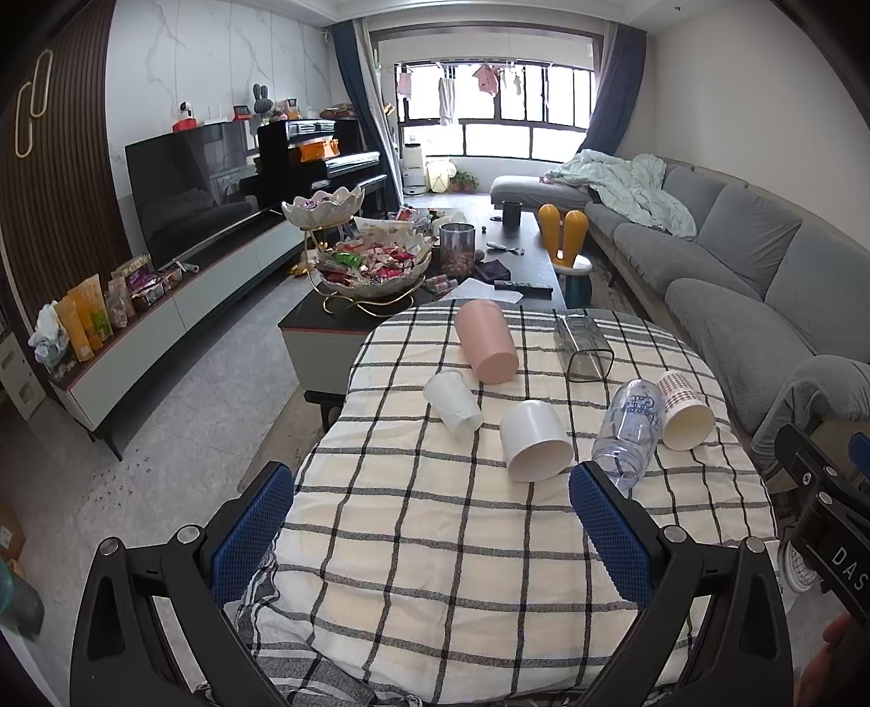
Question: If they were matching objects, which would take up fewer pixels in this wrist-camera shot, the pink cup at [482, 327] or the white cup at [536, 445]?
Answer: the pink cup

Question: Suppose the photo is turned upside down. Does the pink cup at [482, 327] end up nearer the bottom than the white cup at [536, 445]?
Answer: yes

Question: First claim: the white cup at [536, 445] is closer to the camera than the pink cup at [482, 327]. Second claim: the pink cup at [482, 327] is closer to the camera than the white cup at [536, 445]. Which should be rejected, the second claim or the first claim?
Answer: the second claim

